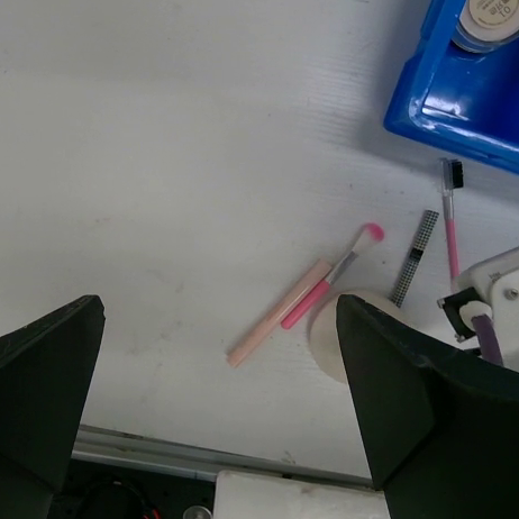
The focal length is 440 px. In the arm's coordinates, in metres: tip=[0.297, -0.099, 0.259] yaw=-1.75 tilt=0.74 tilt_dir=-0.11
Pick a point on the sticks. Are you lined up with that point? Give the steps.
Sticks: pixel (278, 315)
Going straight down, the gripper lands at: (246, 232)
Gap right in the image ≈ 0.029 m
Gap up in the image ≈ -0.075 m
Image right, in the arm's axes = (cos(yaw), sin(yaw)) = (cos(-1.75), sin(-1.75)) = (-0.178, -0.984)
Image up, in the arm's axes = (-sin(yaw), cos(yaw)) = (0.984, -0.178)
Move = gap right × image right + gap up × image up = 0.029 × (-0.178, -0.984) + (-0.075) × (0.984, -0.178) = (-0.079, -0.015) m
New position = tip + move = (0.297, -0.099) + (-0.079, -0.015) = (0.218, -0.114) m
Length of the move = √((-0.079)² + (-0.015)²) = 0.080 m
Lined up (within 0.02 m)? 0.080 ≥ 0.02, so no
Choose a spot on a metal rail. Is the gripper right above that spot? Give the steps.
Metal rail: pixel (208, 452)
Going straight down, the gripper lands at: (246, 232)
Gap right in the image ≈ -0.040 m
Gap up in the image ≈ -0.222 m
Image right, in the arm's axes = (cos(yaw), sin(yaw)) = (cos(-1.75), sin(-1.75)) = (-0.178, -0.984)
Image up, in the arm's axes = (-sin(yaw), cos(yaw)) = (0.984, -0.178)
Move = gap right × image right + gap up × image up = -0.040 × (-0.178, -0.984) + (-0.222) × (0.984, -0.178) = (-0.211, 0.079) m
New position = tip + move = (0.297, -0.099) + (-0.211, 0.079) = (0.086, -0.020) m
Length of the move = √((-0.211)² + 0.079²) = 0.225 m
Lined up (within 0.02 m)? 0.225 ≥ 0.02, so no
